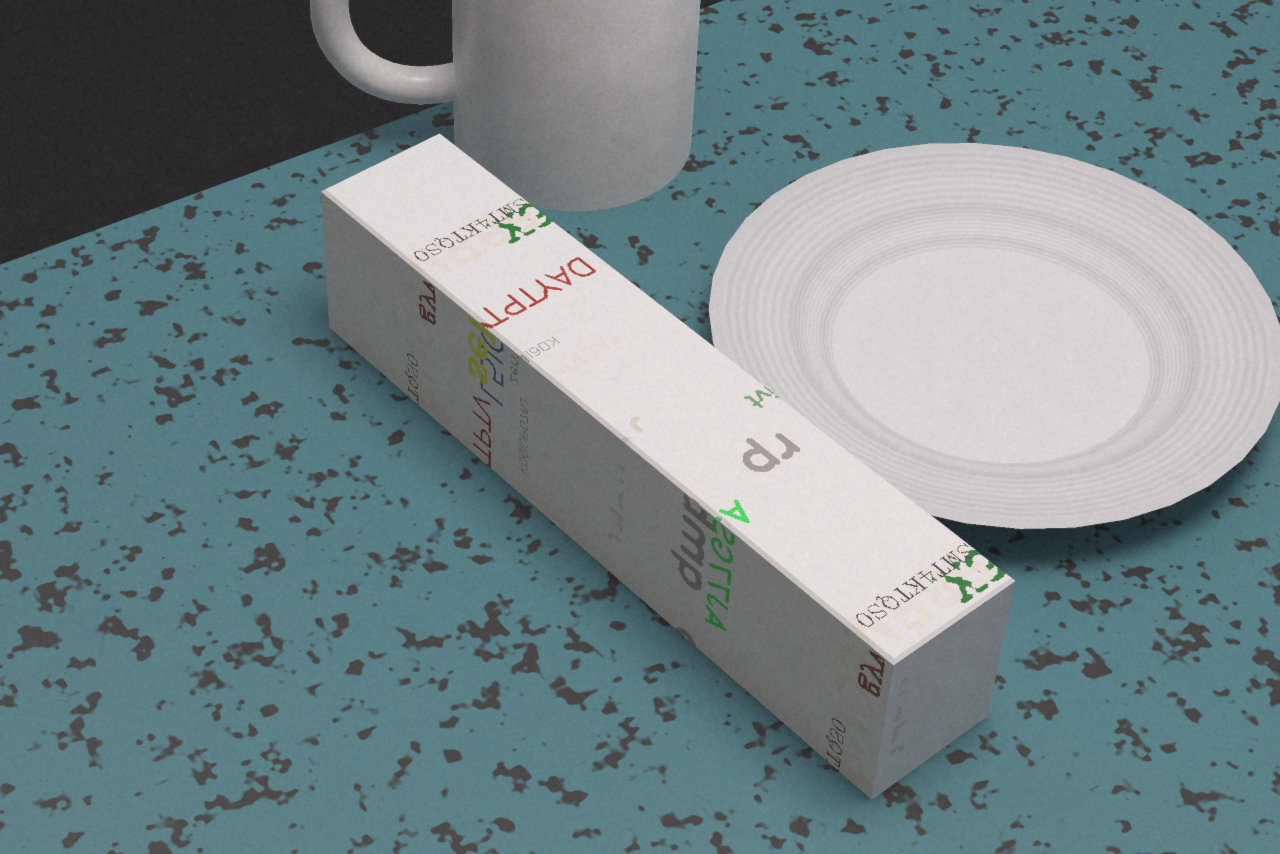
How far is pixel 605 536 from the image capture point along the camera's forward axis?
0.59 metres

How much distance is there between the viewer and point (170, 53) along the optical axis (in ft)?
6.32

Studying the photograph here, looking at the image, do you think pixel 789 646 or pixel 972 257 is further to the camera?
pixel 972 257

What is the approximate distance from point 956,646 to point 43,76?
148.2cm

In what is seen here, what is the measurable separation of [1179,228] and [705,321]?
0.13m

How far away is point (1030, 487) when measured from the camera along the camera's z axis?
1.986ft

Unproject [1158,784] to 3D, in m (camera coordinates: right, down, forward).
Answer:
(0.111, 0.077, 0.558)

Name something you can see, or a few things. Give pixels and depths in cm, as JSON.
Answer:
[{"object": "plate", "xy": [1003, 331], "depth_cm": 65.5}]

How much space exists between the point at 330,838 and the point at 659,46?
0.754 feet

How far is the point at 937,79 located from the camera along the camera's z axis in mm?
737

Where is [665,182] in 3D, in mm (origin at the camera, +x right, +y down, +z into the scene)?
(7, -66, 697)

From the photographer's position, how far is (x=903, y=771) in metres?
0.55

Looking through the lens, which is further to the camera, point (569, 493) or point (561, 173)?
point (561, 173)

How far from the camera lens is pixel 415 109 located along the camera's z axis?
1.89m

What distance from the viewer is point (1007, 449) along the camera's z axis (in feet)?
2.05

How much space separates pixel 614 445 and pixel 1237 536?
0.15 meters

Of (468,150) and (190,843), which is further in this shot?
(468,150)

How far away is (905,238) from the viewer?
2.216 feet
